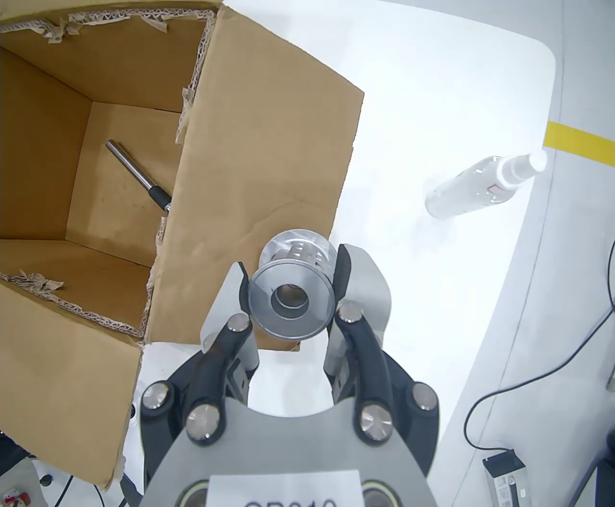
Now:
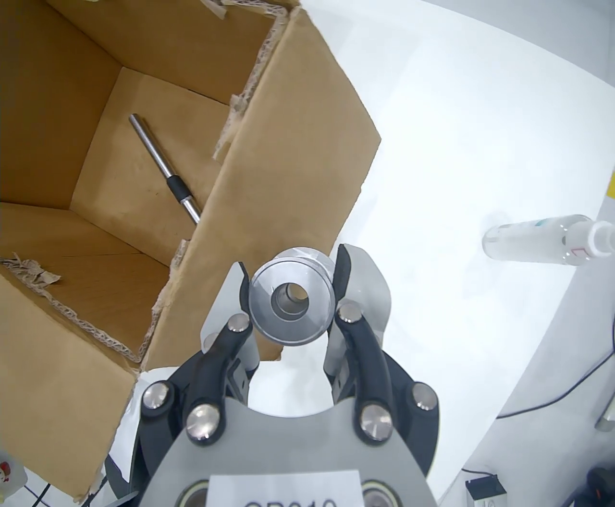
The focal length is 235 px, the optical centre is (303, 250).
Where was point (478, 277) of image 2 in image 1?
[428, 237]
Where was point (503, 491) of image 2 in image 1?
[522, 465]
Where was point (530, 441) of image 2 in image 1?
[541, 411]
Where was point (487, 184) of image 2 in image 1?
[423, 150]
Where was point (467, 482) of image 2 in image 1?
[484, 460]
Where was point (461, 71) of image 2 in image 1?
[386, 51]
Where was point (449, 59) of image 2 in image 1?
[374, 42]
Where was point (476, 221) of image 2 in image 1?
[417, 185]
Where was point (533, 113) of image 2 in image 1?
[459, 78]
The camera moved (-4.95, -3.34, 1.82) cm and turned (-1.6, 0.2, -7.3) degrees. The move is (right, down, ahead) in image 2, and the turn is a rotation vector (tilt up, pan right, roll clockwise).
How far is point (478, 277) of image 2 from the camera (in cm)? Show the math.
Match in image 1: (428, 237)
Lens distortion: too large to triangulate
Depth ≈ 25.9 cm
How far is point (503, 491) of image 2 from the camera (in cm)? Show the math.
Match in image 1: (522, 465)
Lens distortion: too large to triangulate
Depth ≈ 72.0 cm
